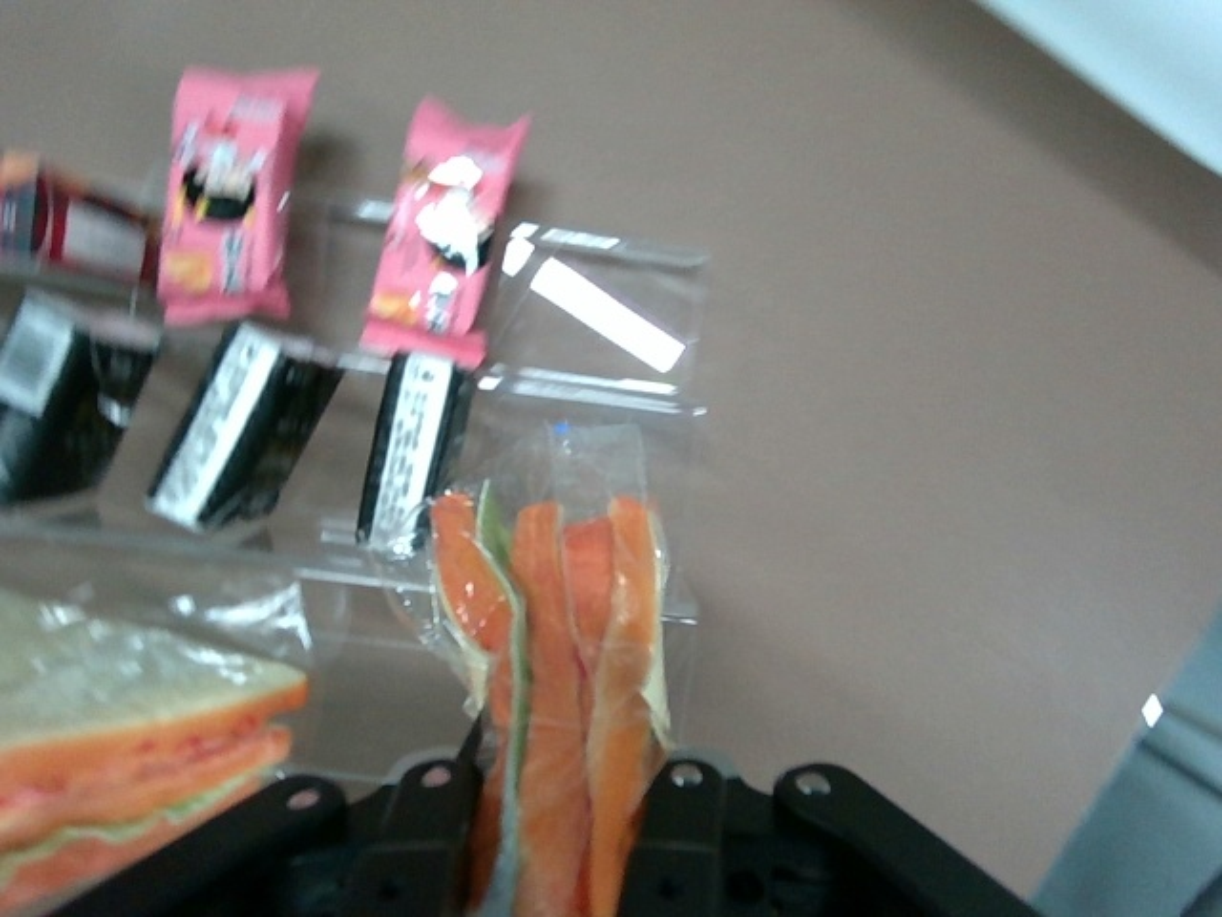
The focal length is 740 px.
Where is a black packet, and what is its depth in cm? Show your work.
Pixel: (270, 383)
Endpoints: (191, 406), (297, 459)
Size in the image = √((297 - 191)² + (459 - 406)²) = 119 px
Real size ≈ 4.5 cm
Depth = focal length × real size / size in the image = 740 × 4.5 / 119 = 28.0 cm
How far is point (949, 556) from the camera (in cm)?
43.2
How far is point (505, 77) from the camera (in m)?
0.405
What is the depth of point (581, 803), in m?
0.107
